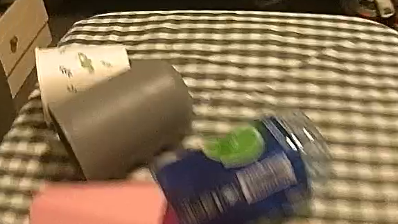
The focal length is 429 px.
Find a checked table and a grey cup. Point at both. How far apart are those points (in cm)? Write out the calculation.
Checked table: pixel (378, 102), depth ≈ 37.2 cm
Grey cup: pixel (128, 116), depth ≈ 31.0 cm
Gap across the image ≈ 21.7 cm
Depth gap = 37.2 - 31.0 = 6.2 cm
Total distance = sqrt(gap across the image^2 + depth gap^2) = sqrt(21.7^2 + 6.2^2) = 22.6 cm
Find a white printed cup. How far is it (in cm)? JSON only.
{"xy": [83, 71], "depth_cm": 34.7}
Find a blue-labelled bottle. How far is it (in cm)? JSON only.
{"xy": [239, 185], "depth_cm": 25.6}
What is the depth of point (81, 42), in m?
0.466
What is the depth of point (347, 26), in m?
0.454
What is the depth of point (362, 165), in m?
0.329
